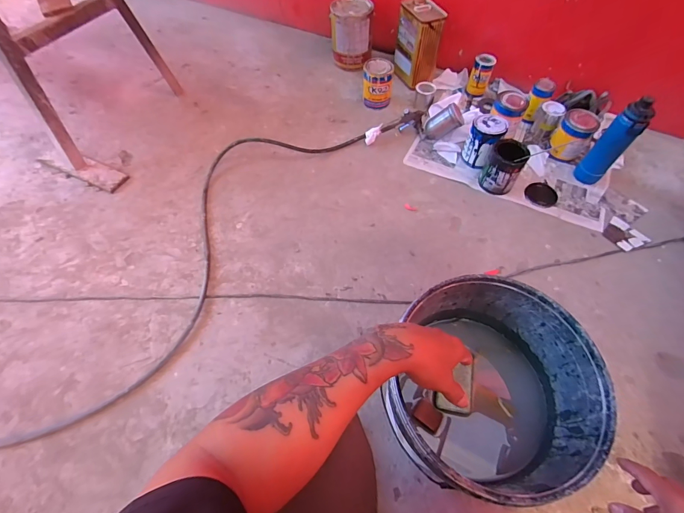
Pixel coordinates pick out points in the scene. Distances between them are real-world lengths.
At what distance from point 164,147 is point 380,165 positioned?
74.9 cm

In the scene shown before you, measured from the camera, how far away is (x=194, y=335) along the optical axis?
0.845 metres

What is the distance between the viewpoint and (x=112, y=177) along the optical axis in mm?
1110

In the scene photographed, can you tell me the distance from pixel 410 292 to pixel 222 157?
0.750 metres

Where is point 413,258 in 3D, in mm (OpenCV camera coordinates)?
(200, 6, 954)

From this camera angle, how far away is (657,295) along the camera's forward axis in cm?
90.9

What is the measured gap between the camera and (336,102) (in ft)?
4.330

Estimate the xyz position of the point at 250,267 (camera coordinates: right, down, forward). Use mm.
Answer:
(-250, 30, 953)

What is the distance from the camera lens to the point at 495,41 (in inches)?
50.62

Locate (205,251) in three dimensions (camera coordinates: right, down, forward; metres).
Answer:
(-0.381, -0.013, 0.971)

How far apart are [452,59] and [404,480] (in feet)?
4.688

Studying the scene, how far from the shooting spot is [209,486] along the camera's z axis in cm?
24.8

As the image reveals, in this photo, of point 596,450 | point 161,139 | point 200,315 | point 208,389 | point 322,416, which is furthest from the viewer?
point 161,139

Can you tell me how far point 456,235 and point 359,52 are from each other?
0.849 metres

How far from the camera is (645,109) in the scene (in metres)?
0.874

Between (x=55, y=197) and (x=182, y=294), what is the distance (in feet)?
1.877

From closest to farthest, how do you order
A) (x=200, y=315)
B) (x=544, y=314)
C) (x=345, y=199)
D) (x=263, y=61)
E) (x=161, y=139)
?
(x=544, y=314) → (x=200, y=315) → (x=345, y=199) → (x=161, y=139) → (x=263, y=61)

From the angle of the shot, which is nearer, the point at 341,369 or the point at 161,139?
the point at 341,369

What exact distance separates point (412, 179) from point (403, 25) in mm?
581

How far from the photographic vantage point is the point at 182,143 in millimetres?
1217

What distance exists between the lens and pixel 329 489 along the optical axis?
0.328m

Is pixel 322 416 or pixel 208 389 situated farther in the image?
pixel 208 389
